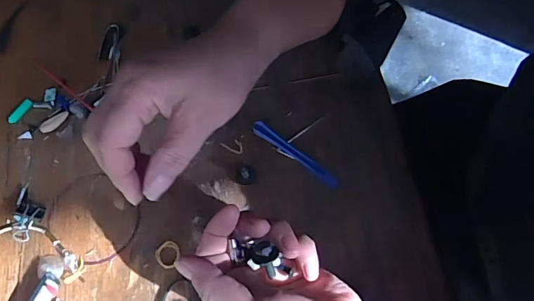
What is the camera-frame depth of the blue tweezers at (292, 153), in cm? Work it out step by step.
Edge pixels: (253, 124), (337, 184)
Real size across the view ≈ 8.4 cm
Apparent size = √((337 − 253)² + (184 − 124)²) = 103 px
Focal length ≈ 420 px
Depth = focal length × real size / apparent size = 420 × 8.4 / 103 = 34.3 cm
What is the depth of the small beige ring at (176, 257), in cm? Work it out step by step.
Edge pixels: (167, 240), (167, 269)
Real size across the view ≈ 2.2 cm
Apparent size = 269 − 240 = 29 px
Depth = focal length × real size / apparent size = 420 × 2.2 / 29 = 31.9 cm
